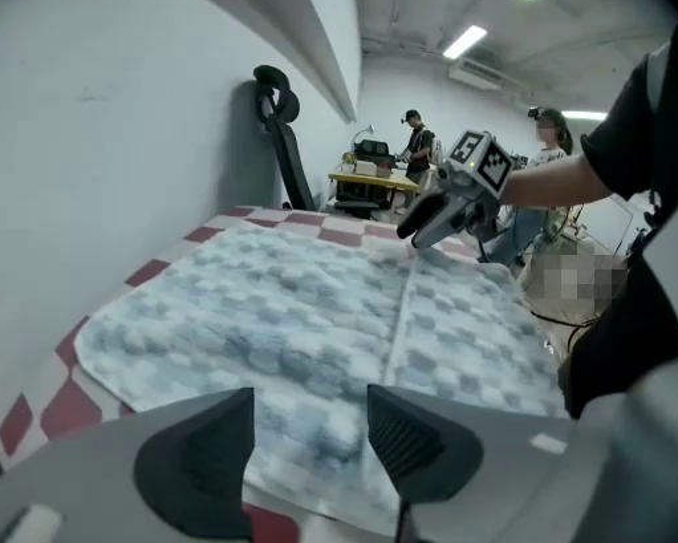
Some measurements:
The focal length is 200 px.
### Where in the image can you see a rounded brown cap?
not found

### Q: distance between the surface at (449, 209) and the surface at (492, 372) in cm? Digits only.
21.6

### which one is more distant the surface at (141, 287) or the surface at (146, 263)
surface at (146, 263)

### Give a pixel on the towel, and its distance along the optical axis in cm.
(288, 308), 20.9 cm

